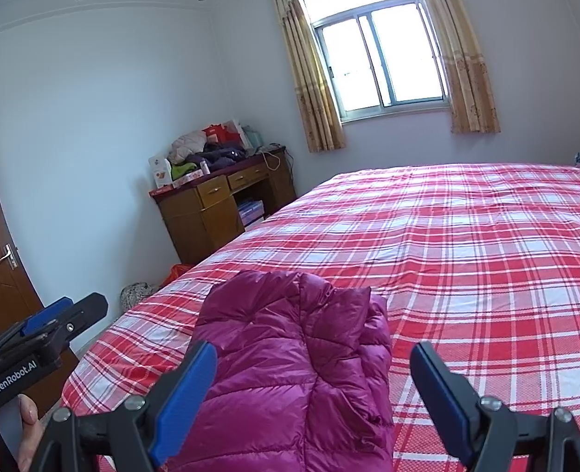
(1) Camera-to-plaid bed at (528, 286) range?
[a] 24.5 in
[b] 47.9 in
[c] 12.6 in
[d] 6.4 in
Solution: [c] 12.6 in
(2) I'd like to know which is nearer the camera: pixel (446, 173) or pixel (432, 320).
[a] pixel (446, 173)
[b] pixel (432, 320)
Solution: [b] pixel (432, 320)
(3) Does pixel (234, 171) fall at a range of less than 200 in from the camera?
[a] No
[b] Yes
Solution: [b] Yes
